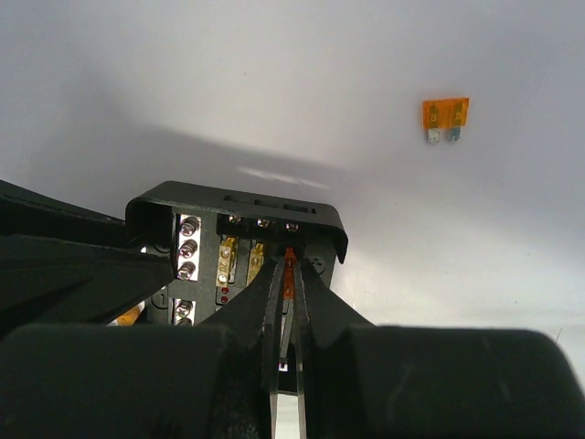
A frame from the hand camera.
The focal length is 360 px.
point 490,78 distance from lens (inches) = 5.9
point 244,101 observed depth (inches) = 6.1
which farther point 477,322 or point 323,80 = point 477,322
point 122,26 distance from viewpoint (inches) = 5.8
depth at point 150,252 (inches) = 6.2
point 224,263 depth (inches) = 5.9
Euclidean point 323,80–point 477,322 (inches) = 5.8
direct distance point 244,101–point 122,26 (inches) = 2.3
